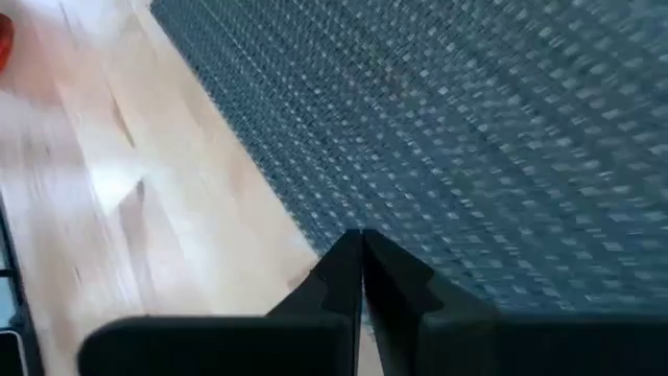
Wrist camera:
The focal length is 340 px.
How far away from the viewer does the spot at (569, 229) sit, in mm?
~104 mm

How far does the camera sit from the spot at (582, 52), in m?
~0.108 m

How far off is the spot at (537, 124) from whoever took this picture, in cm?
~11.1 cm

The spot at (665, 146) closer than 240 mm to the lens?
yes

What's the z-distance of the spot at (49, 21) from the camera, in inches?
~10.7 in

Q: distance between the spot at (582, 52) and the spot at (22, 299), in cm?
~34.4 cm

